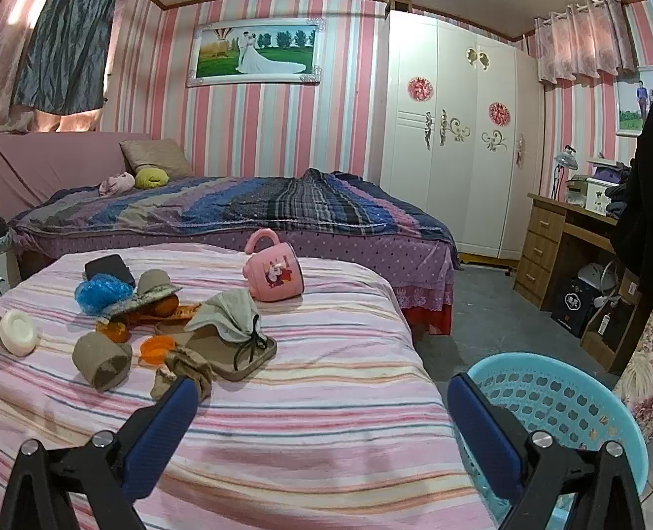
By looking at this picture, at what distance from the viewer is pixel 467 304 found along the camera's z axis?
5.408 feet

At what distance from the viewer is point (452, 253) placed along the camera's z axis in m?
1.02

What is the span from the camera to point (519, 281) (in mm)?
1923

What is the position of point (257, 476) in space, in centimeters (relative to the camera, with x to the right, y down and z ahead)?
(-4.7, 14.3, 16.6)

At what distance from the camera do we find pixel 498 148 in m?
2.16

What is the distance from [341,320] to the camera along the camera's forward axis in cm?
36.9

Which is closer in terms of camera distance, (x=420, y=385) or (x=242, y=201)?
(x=420, y=385)

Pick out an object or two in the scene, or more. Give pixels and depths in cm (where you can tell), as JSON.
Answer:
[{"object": "pink mug", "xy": [273, 273], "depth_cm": 39.7}, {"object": "orange lid", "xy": [156, 346], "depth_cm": 28.3}, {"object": "blue plastic wad", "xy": [101, 294], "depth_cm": 32.3}, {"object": "brown tray", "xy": [241, 357], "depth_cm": 29.0}, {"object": "white round lid", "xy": [18, 333]}, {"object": "light blue basket", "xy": [556, 406], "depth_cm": 28.1}]

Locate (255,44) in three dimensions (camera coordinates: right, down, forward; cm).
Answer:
(-67.2, -218.0, 233.9)

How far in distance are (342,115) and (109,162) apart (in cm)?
210.2

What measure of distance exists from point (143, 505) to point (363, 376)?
0.744 ft

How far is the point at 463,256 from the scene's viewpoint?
2.45 m

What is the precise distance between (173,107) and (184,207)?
7.385 ft

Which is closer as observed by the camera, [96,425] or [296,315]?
[96,425]

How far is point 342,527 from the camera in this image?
5.18 inches

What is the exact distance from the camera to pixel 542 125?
208.7cm

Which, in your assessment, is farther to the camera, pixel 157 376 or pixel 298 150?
pixel 298 150

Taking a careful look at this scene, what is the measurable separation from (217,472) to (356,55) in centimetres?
317.3
